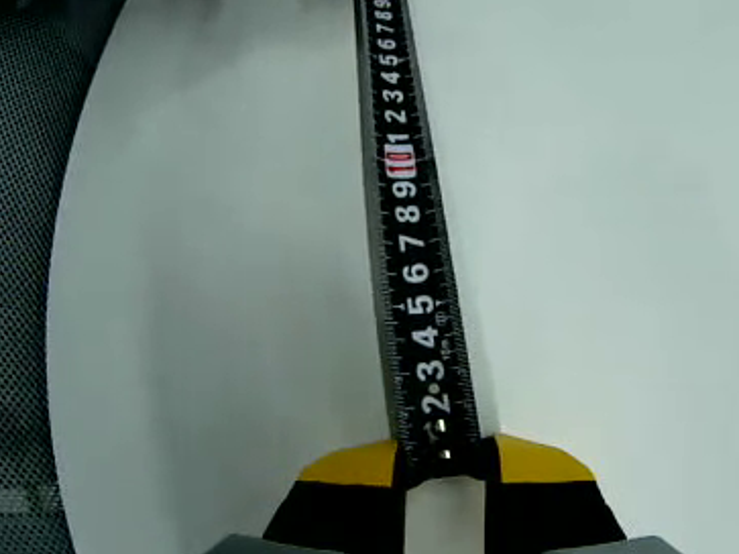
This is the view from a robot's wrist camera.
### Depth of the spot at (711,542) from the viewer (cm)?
9.7 cm

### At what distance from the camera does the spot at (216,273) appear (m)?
0.156 m

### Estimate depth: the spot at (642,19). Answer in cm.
14.5 cm

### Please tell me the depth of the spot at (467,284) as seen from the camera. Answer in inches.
5.4 in

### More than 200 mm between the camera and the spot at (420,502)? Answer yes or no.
no

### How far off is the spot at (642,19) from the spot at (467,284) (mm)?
153 mm

